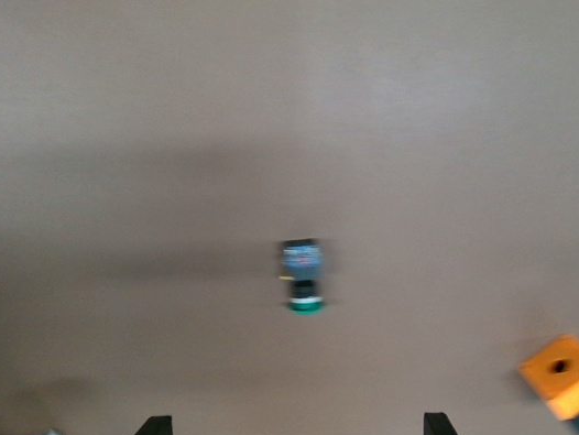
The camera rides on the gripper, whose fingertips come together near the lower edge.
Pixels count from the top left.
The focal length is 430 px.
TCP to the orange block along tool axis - 0.298 metres.
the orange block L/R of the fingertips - Right.
